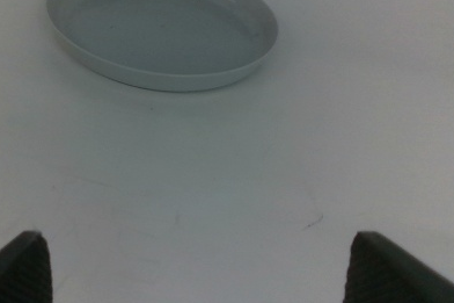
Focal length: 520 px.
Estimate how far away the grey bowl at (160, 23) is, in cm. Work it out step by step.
True size ≈ 17.8 cm
Edge pixels: (49, 11), (274, 40)
Size in the image = sqrt((274 - 49)^2 + (40 - 11)^2) = 227 px
Distance from the camera = focal length * true size / size in the image = 520 * 17.8 / 227 = 40.8 cm
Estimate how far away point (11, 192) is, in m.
0.278
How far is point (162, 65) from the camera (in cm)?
39.0
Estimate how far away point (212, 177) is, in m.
0.306
